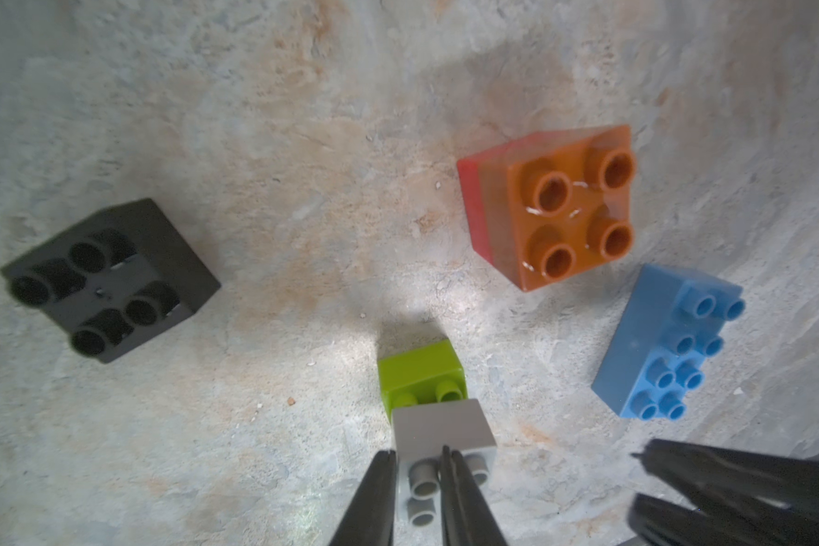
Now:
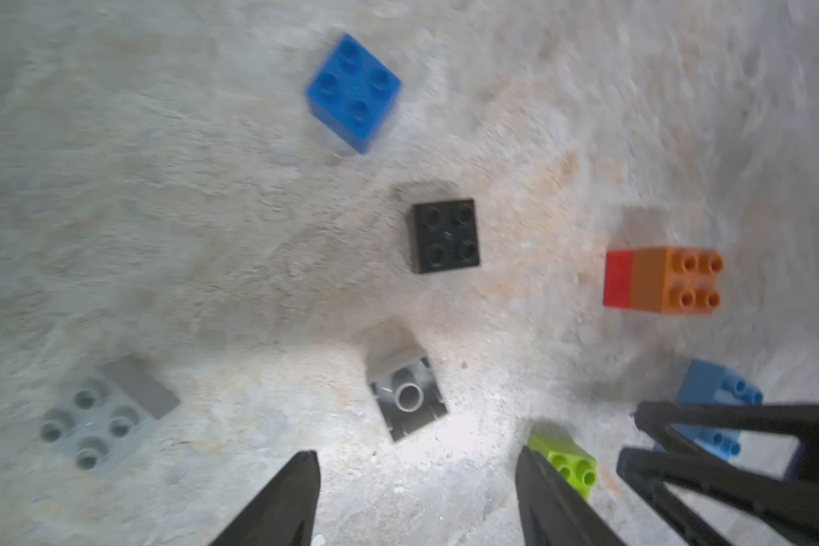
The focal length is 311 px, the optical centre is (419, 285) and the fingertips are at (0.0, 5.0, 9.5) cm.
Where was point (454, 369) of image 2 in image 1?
[280, 410]
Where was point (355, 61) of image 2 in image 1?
out of view
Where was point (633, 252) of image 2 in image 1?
[478, 167]
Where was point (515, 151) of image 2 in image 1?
[189, 35]
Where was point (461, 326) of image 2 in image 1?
[260, 363]
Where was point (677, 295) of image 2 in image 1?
[538, 260]
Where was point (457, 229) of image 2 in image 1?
[113, 279]
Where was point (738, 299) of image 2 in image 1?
[726, 140]
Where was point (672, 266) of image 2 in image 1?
[523, 204]
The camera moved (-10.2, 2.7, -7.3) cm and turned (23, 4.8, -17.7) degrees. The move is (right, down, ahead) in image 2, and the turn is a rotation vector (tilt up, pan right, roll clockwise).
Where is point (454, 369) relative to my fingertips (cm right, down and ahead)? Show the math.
In image 1: (280, 410)
Lens distortion: small
With the camera's turn undone = (280, 410) rotated by (-23, -4.8, 17.7) degrees = (138, 527)
Disparity in x = 138 - 454 = -316 px
Pixels from centre = 138 - 419 = -281 px
Depth = (focal length * move right - pixels from centre * move ahead) / disparity = (311 * (-10.2) - (-281) * (-7.3)) / (-316) = (-3172.2 - 2051.3) / (-316) = -5223.5 / (-316) = 16.5 cm
Right of the camera ~ 1.8 cm
Down from the camera ~ 4.1 cm
From the fingertips = (right, down, depth) - fingertips = (1.8, 4.1, 16.5) - (0.0, 5.0, 9.5) = (1.8, -0.9, 7.0) cm
Between the fingers? no
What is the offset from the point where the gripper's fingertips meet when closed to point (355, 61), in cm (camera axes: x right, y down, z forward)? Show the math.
In image 1: out of view, so can't triangulate
Depth by eye ~ 13.4 cm
Right of the camera ~ -2.8 cm
Down from the camera ~ -9.1 cm
From the fingertips = (right, down, depth) - fingertips = (-2.8, -9.1, 13.4) - (0.0, 5.0, 9.5) = (-2.8, -14.1, 3.9) cm
Between the fingers? no
